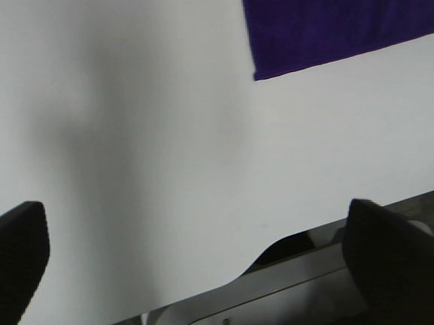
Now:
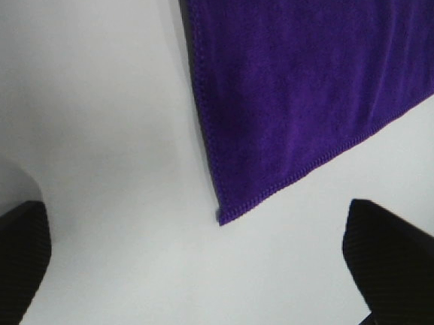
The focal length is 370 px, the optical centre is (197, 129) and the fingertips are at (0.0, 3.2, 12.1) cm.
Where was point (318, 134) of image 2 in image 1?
[332, 38]
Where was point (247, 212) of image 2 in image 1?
[274, 77]
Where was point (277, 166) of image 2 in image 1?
[298, 52]
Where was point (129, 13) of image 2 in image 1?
out of view
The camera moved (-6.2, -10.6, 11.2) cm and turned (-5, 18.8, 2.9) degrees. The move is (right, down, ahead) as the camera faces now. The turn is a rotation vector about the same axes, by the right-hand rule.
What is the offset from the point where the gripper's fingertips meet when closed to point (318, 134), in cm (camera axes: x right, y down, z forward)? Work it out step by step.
Match in image 1: (332, 38)
Lens distortion: small
Without the rotation = (332, 38) rotated by (5, -18.8, -2.9) degrees = (201, 6)
Shift in y = 6 - 134 = -128 px
Pixels from centre = 6 - 129 = -123 px
Depth = (focal length × move down - pixels from centre × move ahead) / shift = (370 × (-10.6) - (-123) × 11.2) / (-128) = (-3922 - (-1377.6)) / (-128) = -2544.4 / (-128) = 19.9 cm
Right of the camera = (x - centre x) × depth / focal length = (318 - 197) × 19.9 / 370 = 6.5 cm
Down from the camera = (y - centre y) × depth / focal length = (134 - 129) × 19.9 / 370 = 0.3 cm
Offset = (right, down, depth) - fingertips = (6.5, 0.3, 19.9) - (0.0, 3.2, 12.1) = (6.5, -2.9, 7.8) cm
Is that point where the fingertips would close? no
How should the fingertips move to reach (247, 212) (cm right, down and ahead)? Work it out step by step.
Match in image 1: (274, 77)
Lens distortion: small
Without the rotation = (274, 77) rotated by (5, -18.8, -2.9) degrees = (148, 43)
Shift in y = 43 - 212 = -169 px
Pixels from centre = 43 - 129 = -86 px
Depth = (focal length × move down - pixels from centre × move ahead) / shift = (370 × (-10.6) - (-86) × 11.2) / (-169) = (-3922 - (-963.2)) / (-169) = -2958.8 / (-169) = 17.5 cm
Right of the camera = (x - centre x) × depth / focal length = (247 - 197) × 17.5 / 370 = 2.4 cm
Down from the camera = (y - centre y) × depth / focal length = (212 - 129) × 17.5 / 370 = 3.9 cm
Offset = (right, down, depth) - fingertips = (2.4, 3.9, 17.5) - (0.0, 3.2, 12.1) = (2.4, 0.7, 5.4) cm
Is that point where the fingertips would close? no
